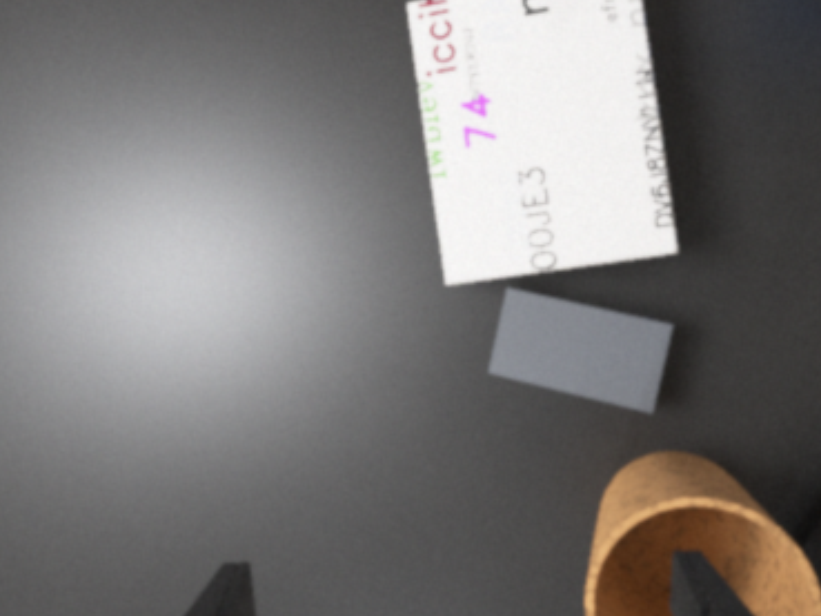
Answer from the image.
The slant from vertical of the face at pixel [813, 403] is 90°.
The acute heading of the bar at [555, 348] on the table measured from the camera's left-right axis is 12°.
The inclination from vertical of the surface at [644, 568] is 89°.
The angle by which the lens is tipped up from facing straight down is 14°.
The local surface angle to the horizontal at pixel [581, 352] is 0°.
